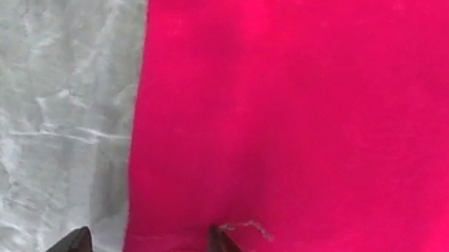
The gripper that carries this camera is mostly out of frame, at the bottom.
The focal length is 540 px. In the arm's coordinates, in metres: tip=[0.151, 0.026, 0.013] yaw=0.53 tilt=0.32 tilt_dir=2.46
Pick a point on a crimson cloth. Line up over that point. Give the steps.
Crimson cloth: pixel (367, 100)
Spot straight below the gripper: (148, 232)
Gap right in the image ~ 0.052 m
Gap up in the image ~ 0.043 m
Image right, in the arm's axes = (cos(yaw), sin(yaw)) = (cos(0.53), sin(0.53)) = (0.863, 0.506)
Image up, in the arm's axes = (-sin(yaw), cos(yaw)) = (-0.506, 0.863)
Move = gap right * image right + gap up * image up = 0.052 * (0.863, 0.506) + 0.043 * (-0.506, 0.863) = (0.023, 0.063) m
New position = tip + move = (0.151, 0.026) + (0.023, 0.063) = (0.174, 0.089) m
Distance to move = sqrt(0.023**2 + 0.063**2) = 0.067 m
Lined up before the move (within 0.02 m)? 0.067 >= 0.02, so no
